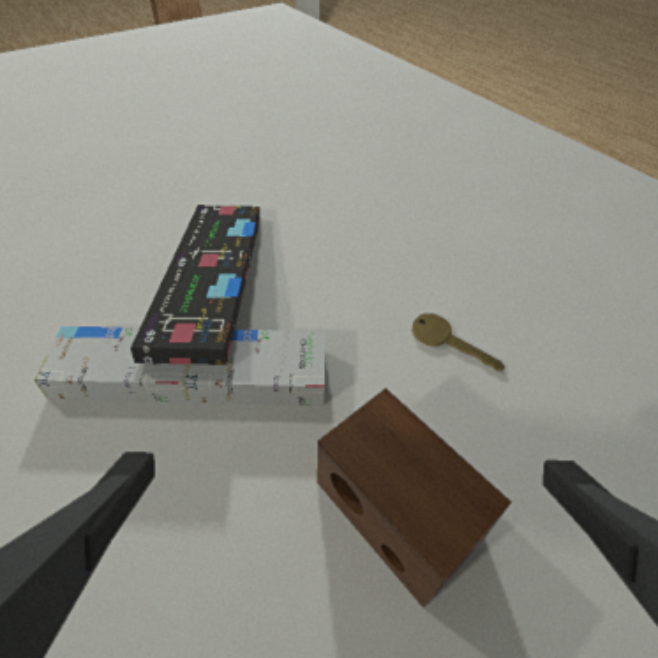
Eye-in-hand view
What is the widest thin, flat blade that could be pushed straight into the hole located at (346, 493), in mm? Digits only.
18
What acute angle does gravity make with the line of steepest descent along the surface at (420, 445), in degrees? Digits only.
90
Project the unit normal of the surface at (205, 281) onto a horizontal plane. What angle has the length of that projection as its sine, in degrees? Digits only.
8
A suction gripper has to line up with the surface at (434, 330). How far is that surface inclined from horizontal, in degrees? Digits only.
1
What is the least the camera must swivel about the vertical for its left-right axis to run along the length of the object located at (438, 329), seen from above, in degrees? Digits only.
38
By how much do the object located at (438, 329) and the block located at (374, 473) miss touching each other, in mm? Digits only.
60
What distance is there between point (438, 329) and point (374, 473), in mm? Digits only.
111
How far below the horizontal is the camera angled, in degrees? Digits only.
50
